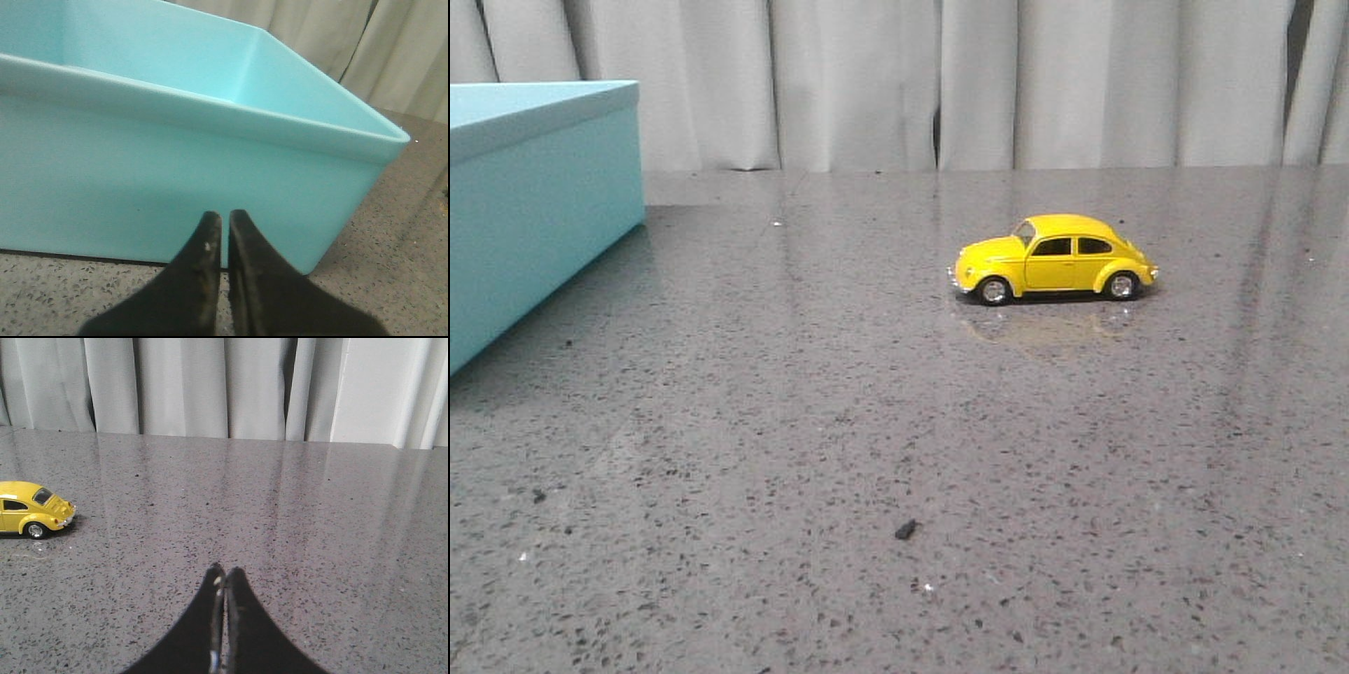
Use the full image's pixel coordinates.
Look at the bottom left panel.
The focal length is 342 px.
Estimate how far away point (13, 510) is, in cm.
29.8
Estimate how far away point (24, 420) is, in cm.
64.4
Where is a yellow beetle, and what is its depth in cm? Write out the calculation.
Pixel: (32, 517)
Endpoints: (38, 484), (38, 538)
Size in the image = 538 − 484 = 54 px
Physical size ≈ 4.9 cm
Distance = focal length × physical size / size in the image = 342 × 4.9 / 54 = 31.0 cm
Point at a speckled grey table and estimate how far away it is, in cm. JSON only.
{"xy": [315, 533], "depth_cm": 33.2}
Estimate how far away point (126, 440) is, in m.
0.599
